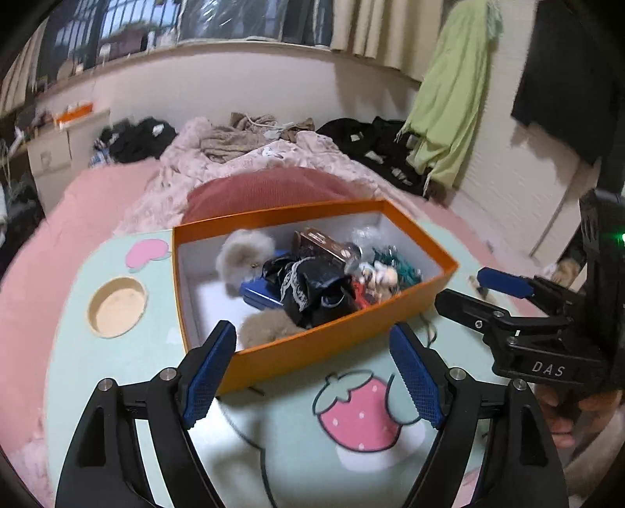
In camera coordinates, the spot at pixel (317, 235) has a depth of 236 millimetres.
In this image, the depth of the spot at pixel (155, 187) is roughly 612 millimetres.
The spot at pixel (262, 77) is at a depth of 941 millimetres.
